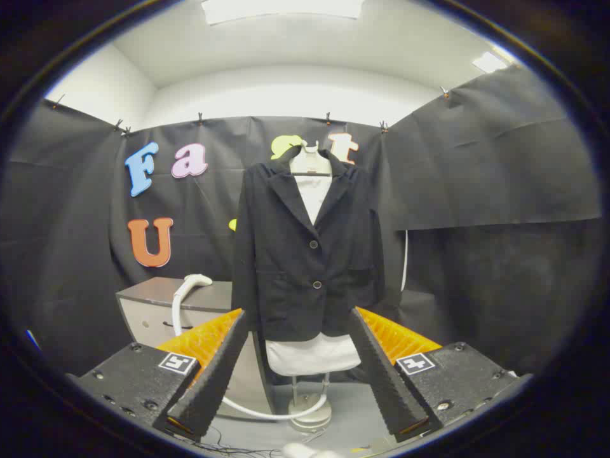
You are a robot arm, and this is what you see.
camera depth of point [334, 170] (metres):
0.632
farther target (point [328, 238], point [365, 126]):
point [365, 126]
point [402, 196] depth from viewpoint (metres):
1.038
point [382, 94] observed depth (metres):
1.150
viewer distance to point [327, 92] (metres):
1.116
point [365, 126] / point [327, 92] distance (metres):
0.396
